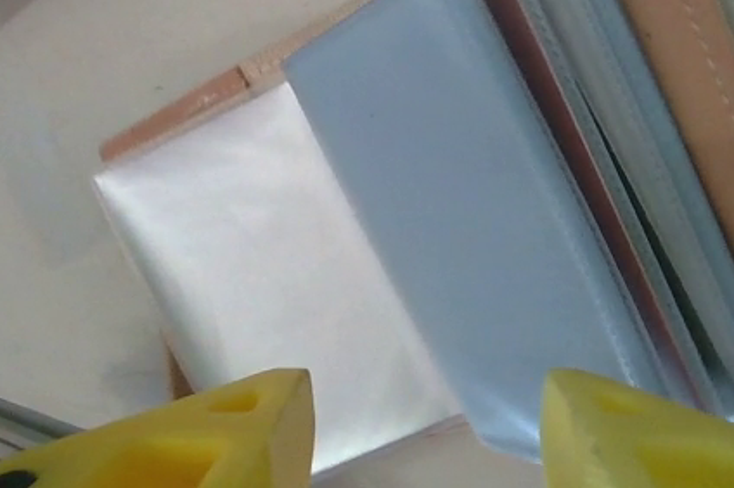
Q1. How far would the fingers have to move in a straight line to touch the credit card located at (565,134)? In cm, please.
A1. approximately 4.5 cm

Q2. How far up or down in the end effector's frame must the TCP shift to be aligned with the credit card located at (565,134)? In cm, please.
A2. up by 2.8 cm

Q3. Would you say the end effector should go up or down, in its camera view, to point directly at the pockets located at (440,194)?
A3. up

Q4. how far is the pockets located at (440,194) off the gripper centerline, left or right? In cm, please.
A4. right by 0.2 cm

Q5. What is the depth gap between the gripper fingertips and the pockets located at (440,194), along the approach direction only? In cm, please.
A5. approximately 3.2 cm

